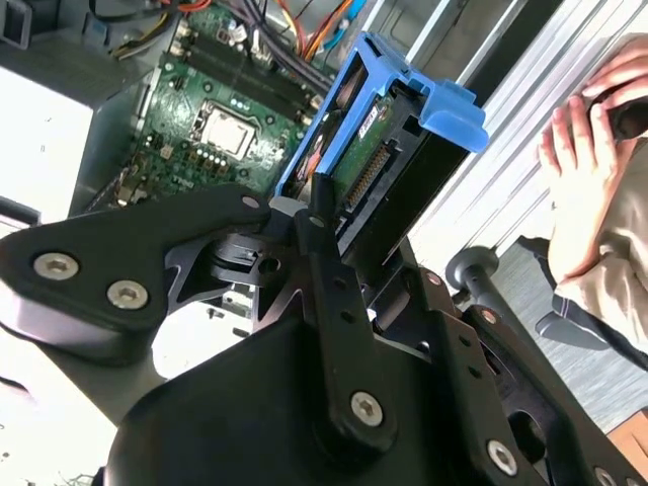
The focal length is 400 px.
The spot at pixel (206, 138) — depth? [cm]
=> 46.0 centimetres
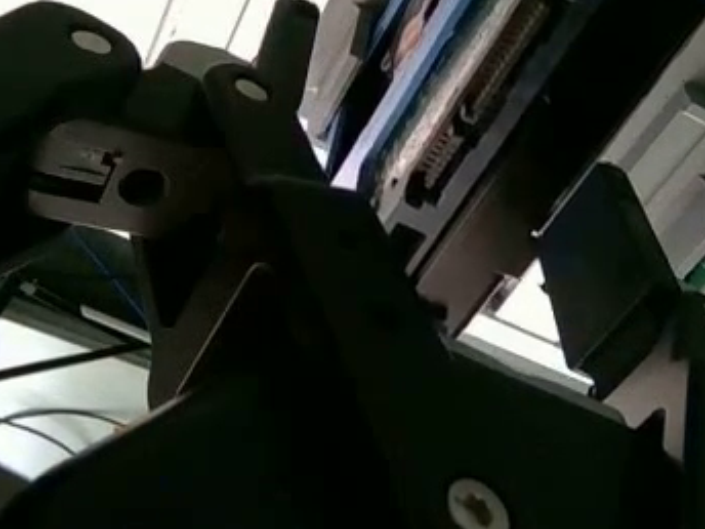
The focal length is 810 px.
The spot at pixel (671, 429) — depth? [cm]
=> 9.6 centimetres
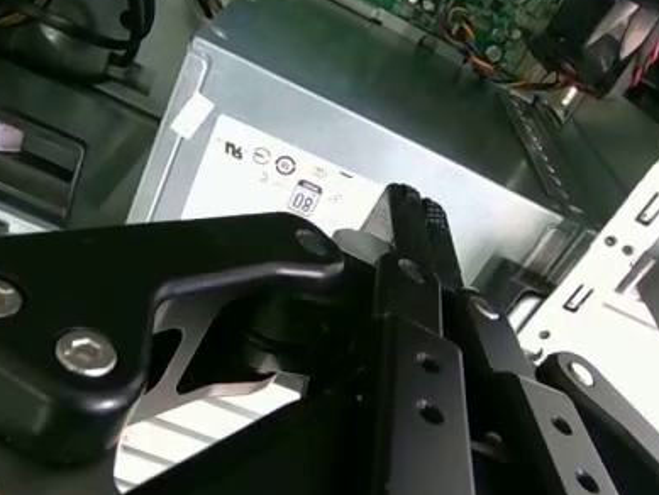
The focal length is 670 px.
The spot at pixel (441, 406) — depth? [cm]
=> 8.3 centimetres
